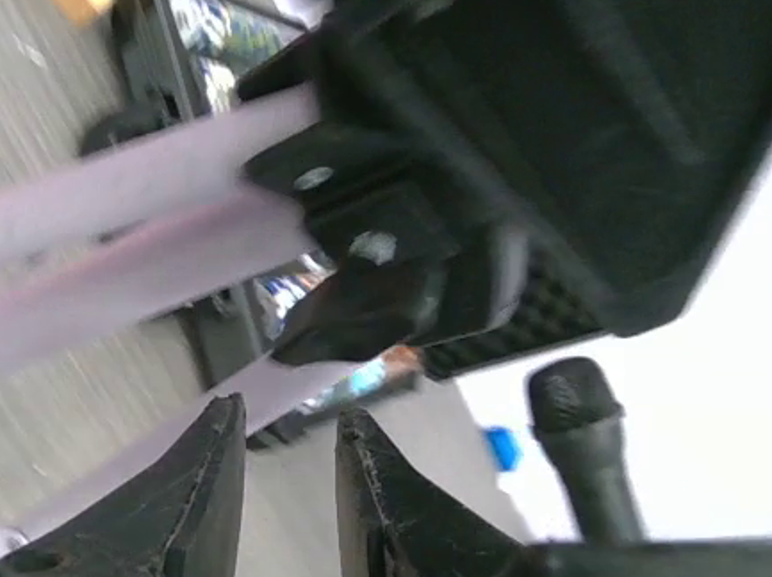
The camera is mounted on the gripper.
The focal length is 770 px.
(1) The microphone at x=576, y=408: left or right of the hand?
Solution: right
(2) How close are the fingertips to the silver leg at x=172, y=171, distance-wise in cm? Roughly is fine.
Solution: 5 cm
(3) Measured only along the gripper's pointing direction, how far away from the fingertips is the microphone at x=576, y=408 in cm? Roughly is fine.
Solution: 13 cm
